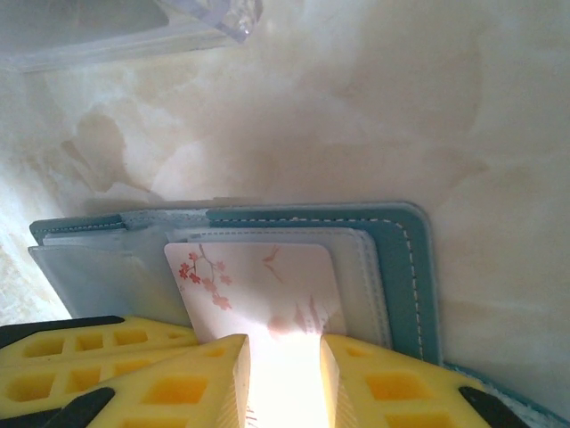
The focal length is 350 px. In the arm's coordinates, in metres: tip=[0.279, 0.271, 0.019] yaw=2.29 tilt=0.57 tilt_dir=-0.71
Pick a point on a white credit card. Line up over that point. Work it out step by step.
White credit card: at (258, 285)
Spot straight below the gripper: (295, 339)
Offset right in the image ≈ -0.012 m
Offset up in the image ≈ 0.014 m
Image right, in the arm's axes = (cos(yaw), sin(yaw)) = (cos(2.29), sin(2.29)) = (-0.659, 0.752)
Image up, in the arm's axes = (-sin(yaw), cos(yaw)) = (-0.752, -0.659)
Move = offset right · image right + offset up · image up = -0.012 · (-0.659, 0.752) + 0.014 · (-0.752, -0.659) = (-0.003, -0.018) m
Goal = tip + move = (0.279, 0.271) + (-0.003, -0.018) = (0.276, 0.253) m
Distance to move = √((-0.003)² + (-0.018)²) = 0.018 m
Lined up already (within 0.02 m)? 0.018 < 0.02, so yes
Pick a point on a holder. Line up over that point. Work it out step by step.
Holder: at (405, 267)
Spot straight below the gripper: (295, 339)
Offset right in the image ≈ 0.023 m
Offset up in the image ≈ 0.033 m
Image right, in the arm's axes = (cos(yaw), sin(yaw)) = (cos(2.29), sin(2.29)) = (-0.659, 0.752)
Image up, in the arm's axes = (-sin(yaw), cos(yaw)) = (-0.752, -0.659)
Move = offset right · image right + offset up · image up = 0.023 · (-0.659, 0.752) + 0.033 · (-0.752, -0.659) = (-0.040, -0.004) m
Goal = tip + move = (0.279, 0.271) + (-0.040, -0.004) = (0.239, 0.267) m
Distance to move = √((-0.040)² + (-0.004)²) = 0.040 m
Lined up already (within 0.02 m)? 0.040 ≥ 0.02, so no
